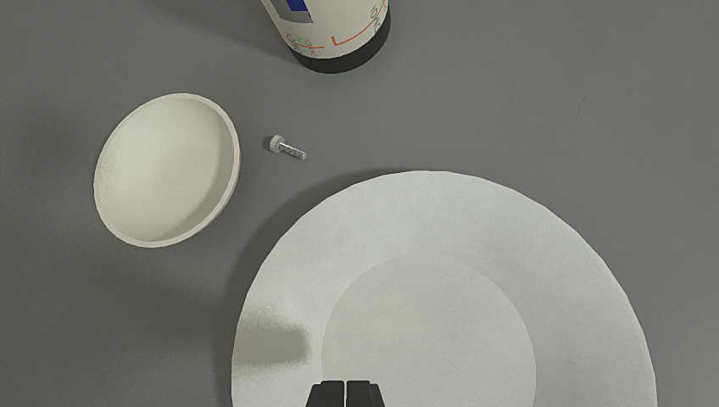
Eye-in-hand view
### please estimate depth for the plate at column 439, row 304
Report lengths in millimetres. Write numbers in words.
one hundred seventy-five millimetres

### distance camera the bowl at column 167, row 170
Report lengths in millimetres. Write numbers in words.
two hundred twenty-four millimetres

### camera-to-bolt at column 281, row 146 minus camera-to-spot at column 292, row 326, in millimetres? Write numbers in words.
thirty-one millimetres

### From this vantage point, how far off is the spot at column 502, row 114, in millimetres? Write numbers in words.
one hundred ninety-six millimetres

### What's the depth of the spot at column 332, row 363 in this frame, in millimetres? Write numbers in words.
one hundred seventy-eight millimetres

